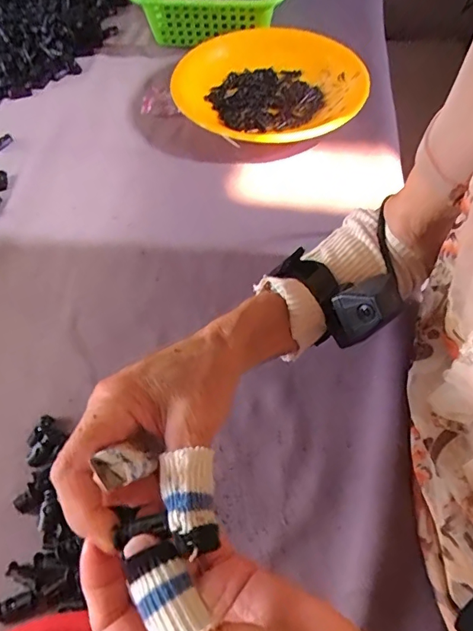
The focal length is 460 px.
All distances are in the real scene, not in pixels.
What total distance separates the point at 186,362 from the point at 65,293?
0.27m

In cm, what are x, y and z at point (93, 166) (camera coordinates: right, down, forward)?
(-17.4, -18.1, 56.6)

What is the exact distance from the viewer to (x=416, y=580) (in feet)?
1.01

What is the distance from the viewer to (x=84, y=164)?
1.871 ft

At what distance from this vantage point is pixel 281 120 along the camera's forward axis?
1.960 feet

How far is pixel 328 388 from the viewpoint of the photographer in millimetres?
402

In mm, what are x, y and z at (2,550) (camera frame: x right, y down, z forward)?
(-170, 171, 337)

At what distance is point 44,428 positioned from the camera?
1.234 feet

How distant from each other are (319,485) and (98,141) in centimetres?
49.0

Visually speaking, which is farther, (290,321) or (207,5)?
(207,5)

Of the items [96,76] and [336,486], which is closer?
[336,486]

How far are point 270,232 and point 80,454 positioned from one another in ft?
1.14

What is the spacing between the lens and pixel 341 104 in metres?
0.58

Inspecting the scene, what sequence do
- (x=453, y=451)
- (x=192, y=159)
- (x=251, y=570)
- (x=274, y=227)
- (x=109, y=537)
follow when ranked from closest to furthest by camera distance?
1. (x=109, y=537)
2. (x=251, y=570)
3. (x=453, y=451)
4. (x=274, y=227)
5. (x=192, y=159)

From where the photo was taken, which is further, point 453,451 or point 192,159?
point 192,159

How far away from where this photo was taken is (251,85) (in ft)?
2.09

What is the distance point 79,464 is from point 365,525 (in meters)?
0.23

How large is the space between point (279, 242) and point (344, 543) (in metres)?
0.29

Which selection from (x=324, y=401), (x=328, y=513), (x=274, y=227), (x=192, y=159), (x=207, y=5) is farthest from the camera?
(x=207, y=5)

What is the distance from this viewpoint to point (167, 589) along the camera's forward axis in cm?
18.6

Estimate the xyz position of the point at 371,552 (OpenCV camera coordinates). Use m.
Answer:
(0.094, 0.164, 0.320)

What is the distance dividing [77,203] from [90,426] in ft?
1.27

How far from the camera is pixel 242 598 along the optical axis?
0.730 ft
